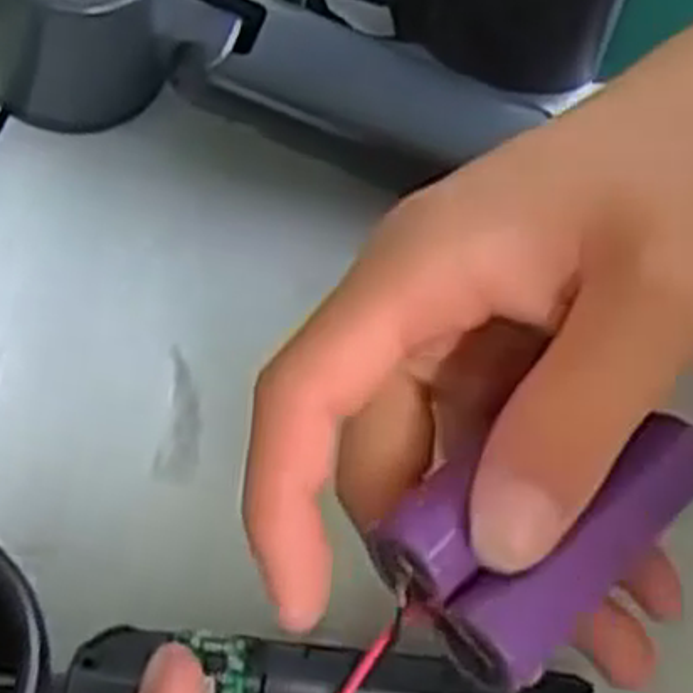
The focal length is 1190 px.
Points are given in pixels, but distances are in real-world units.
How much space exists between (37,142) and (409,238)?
151mm

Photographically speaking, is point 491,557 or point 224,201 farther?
point 224,201

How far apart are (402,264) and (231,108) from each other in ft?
0.37

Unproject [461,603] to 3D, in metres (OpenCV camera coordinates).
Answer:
(0.020, 0.044, 0.217)

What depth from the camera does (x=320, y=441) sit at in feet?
0.70

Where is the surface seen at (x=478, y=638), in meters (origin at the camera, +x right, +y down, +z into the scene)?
(0.022, 0.049, 0.216)

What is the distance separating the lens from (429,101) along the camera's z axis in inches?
12.76

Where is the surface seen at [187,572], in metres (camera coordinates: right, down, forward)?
(-0.036, 0.049, 0.272)

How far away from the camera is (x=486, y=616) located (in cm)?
21.7

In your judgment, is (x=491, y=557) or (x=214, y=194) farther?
(x=214, y=194)

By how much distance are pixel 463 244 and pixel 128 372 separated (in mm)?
115

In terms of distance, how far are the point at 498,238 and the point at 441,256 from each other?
0.01 meters

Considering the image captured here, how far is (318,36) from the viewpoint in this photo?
316 millimetres

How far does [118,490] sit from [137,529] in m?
0.01

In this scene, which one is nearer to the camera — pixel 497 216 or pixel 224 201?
pixel 497 216

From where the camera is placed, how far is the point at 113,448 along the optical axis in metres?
0.29

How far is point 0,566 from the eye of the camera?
21.6 centimetres

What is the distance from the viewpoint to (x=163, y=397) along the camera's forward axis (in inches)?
11.62

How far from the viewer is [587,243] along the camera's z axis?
217 millimetres

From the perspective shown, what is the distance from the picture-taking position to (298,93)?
309mm

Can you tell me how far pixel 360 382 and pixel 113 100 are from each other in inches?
5.77
